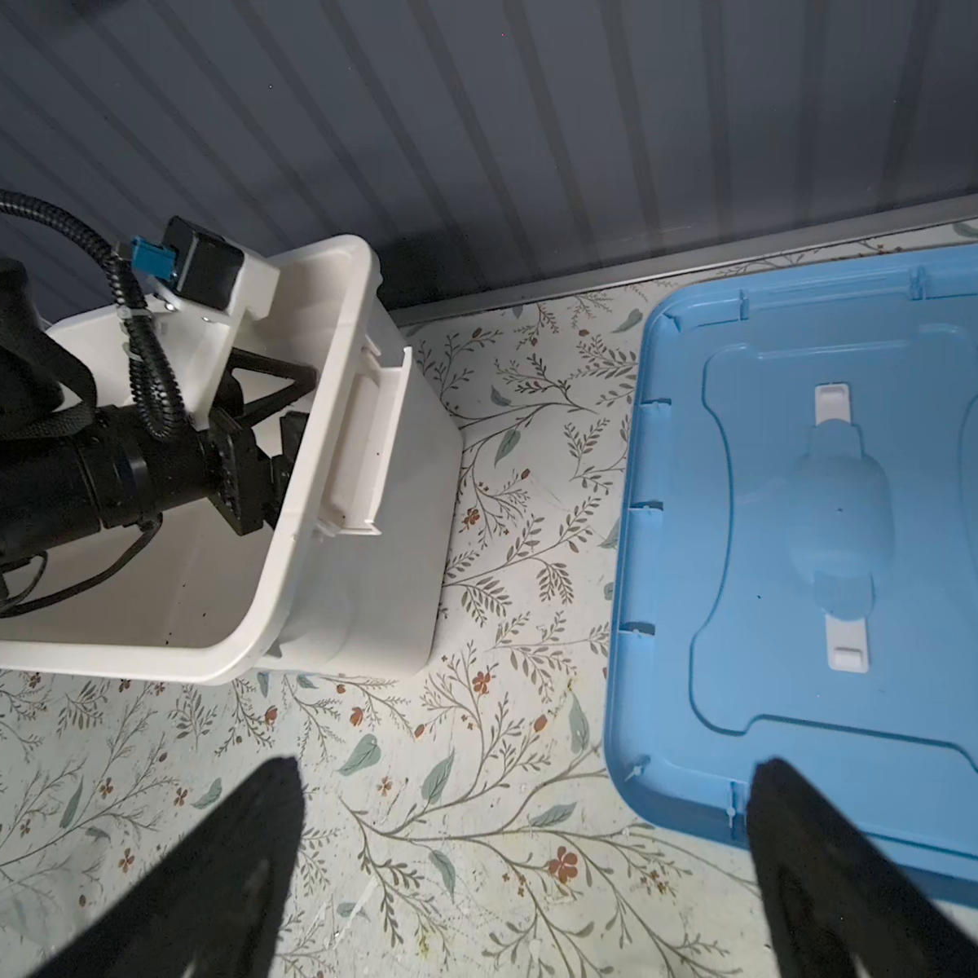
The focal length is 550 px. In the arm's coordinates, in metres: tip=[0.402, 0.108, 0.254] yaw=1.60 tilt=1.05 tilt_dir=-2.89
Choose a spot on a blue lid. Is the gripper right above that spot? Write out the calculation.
Blue lid: at (874, 525)
Spot straight below the gripper: (679, 812)
Offset right in the image ≈ 0.126 m
Offset up in the image ≈ 0.127 m
Image right, in the arm's axes = (cos(yaw), sin(yaw)) = (cos(1.60), sin(1.60)) = (-0.029, 1.000)
Image up, in the arm's axes = (-sin(yaw), cos(yaw)) = (-1.000, -0.029)
Move = offset right · image right + offset up · image up = 0.126 · (-0.029, 1.000) + 0.127 · (-1.000, -0.029) = (-0.131, 0.122) m
Goal = tip + move = (0.402, 0.108) + (-0.131, 0.122) = (0.271, 0.230) m
Distance to move = √((-0.131)² + 0.122²) = 0.179 m
Lined up (within 0.02 m)? 0.179 ≥ 0.02, so no
